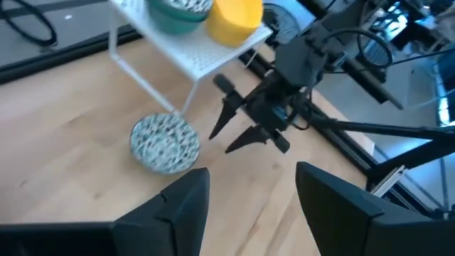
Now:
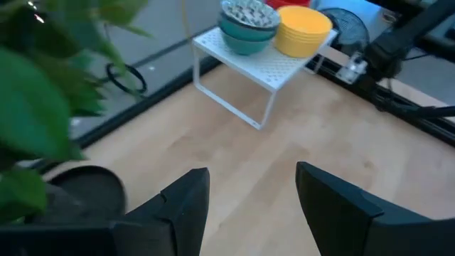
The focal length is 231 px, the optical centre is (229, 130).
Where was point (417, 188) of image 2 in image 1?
hidden
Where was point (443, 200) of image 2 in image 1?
hidden
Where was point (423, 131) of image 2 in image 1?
[326, 139]
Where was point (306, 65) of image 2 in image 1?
[239, 58]
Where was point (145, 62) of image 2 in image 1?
[59, 8]
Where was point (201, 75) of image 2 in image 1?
[119, 45]
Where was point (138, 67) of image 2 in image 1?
[48, 12]
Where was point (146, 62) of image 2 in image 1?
[61, 8]
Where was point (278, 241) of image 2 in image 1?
hidden
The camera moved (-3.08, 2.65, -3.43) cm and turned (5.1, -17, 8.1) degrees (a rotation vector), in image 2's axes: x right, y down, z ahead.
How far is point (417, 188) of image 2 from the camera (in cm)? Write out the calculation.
In image 1: hidden, so can't triangulate
Depth by eye ≈ 49.4 cm
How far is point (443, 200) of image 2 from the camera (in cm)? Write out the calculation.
In image 1: hidden, so can't triangulate
Depth by eye ≈ 48.4 cm
